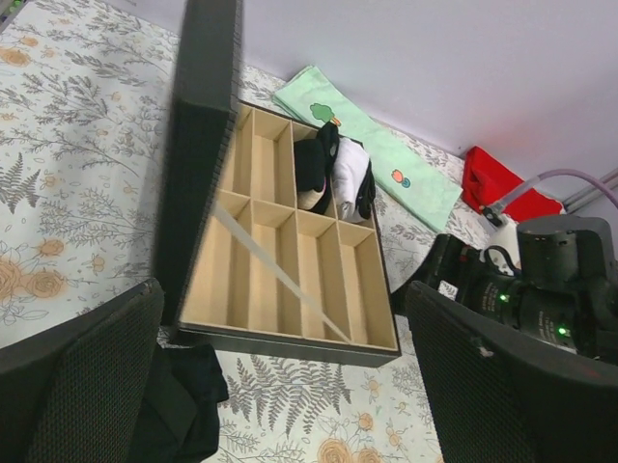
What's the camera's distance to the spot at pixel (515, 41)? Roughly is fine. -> 0.71 meters
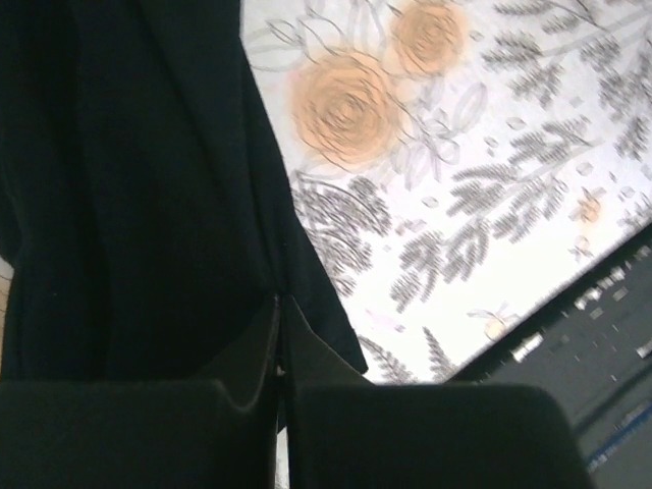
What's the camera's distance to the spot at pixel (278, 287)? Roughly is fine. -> 0.15 meters
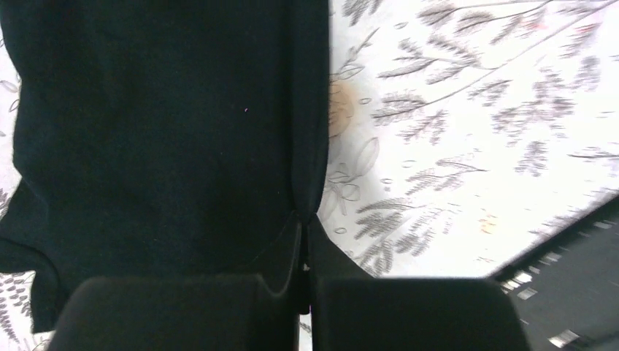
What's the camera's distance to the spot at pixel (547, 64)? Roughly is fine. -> 0.14 meters
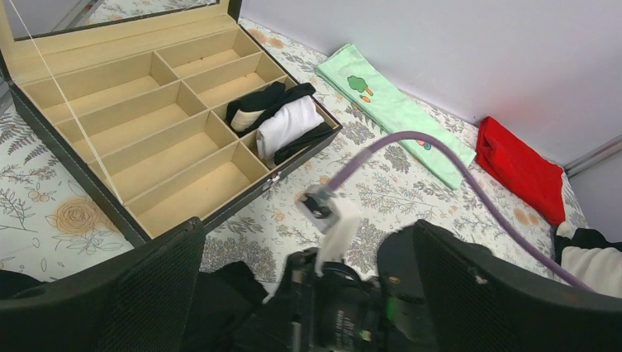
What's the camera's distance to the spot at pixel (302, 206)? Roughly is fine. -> 0.30 meters
